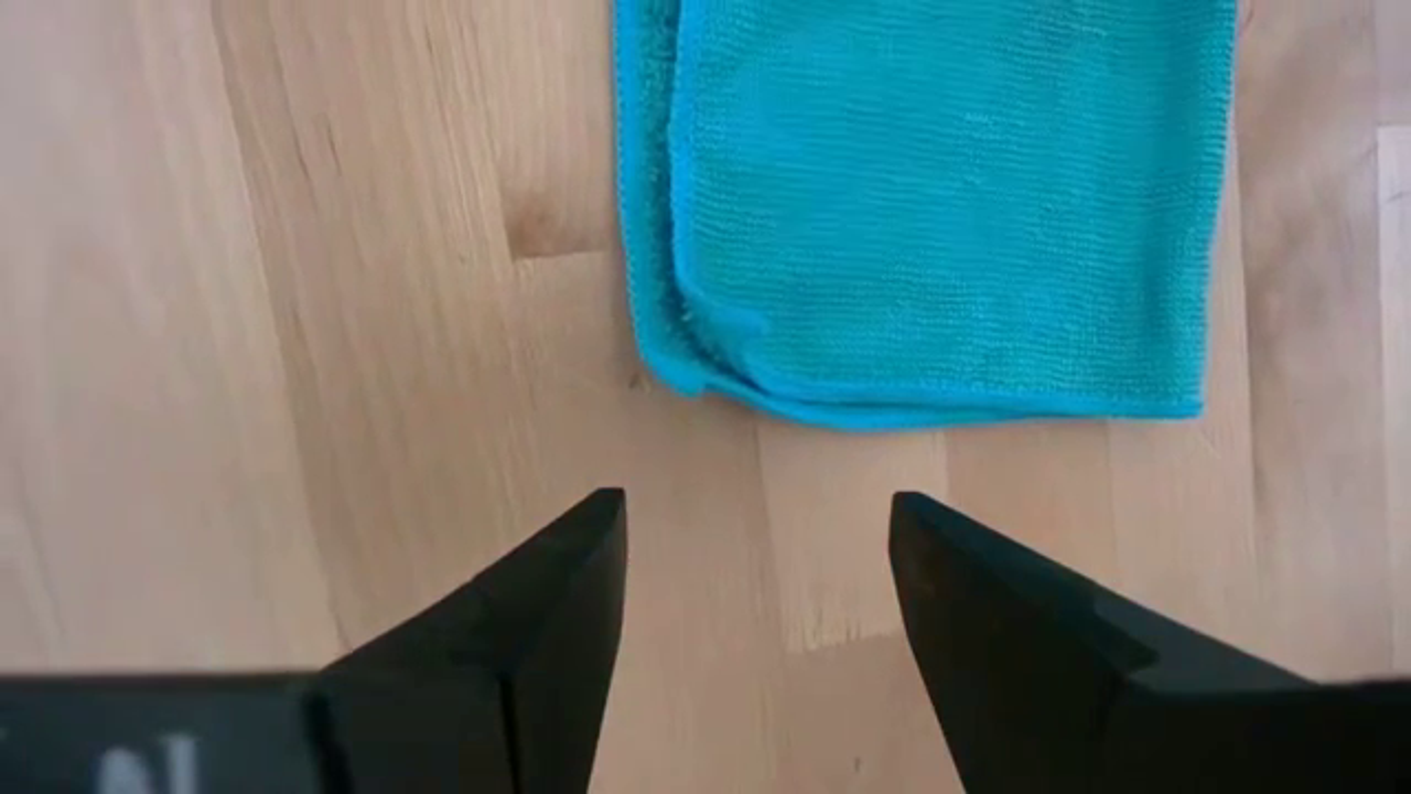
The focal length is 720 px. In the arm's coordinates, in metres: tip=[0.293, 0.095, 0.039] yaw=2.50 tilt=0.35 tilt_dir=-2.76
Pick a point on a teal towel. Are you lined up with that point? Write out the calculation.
Teal towel: at (918, 168)
Where the gripper would land: (708, 465)
Error right in the image ≈ 0.049 m
Error up in the image ≈ 0.068 m
Image right, in the arm's axes = (cos(yaw), sin(yaw)) = (cos(2.50), sin(2.50)) = (-0.801, 0.598)
Image up, in the arm's axes = (-sin(yaw), cos(yaw)) = (-0.598, -0.801)
Move = error right * image right + error up * image up = 0.049 * (-0.801, 0.598) + 0.068 * (-0.598, -0.801) = (-0.080, -0.025) m
Goal = tip + move = (0.293, 0.095) + (-0.080, -0.025) = (0.213, 0.070) m
Length of the move = sqrt((-0.080)^2 + (-0.025)^2) = 0.084 m
Lined up (within 0.02 m)? 0.084 >= 0.02, so no
